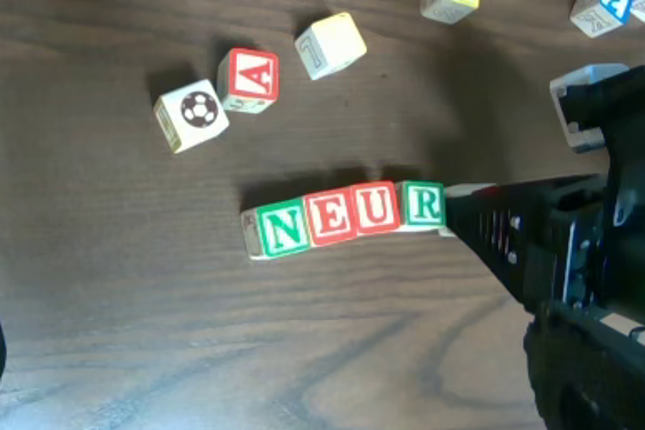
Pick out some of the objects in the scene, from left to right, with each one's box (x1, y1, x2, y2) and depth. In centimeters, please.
1. white wooden block: [153, 80, 228, 153], 30.1 cm
2. white wooden block: [295, 13, 367, 80], 34.1 cm

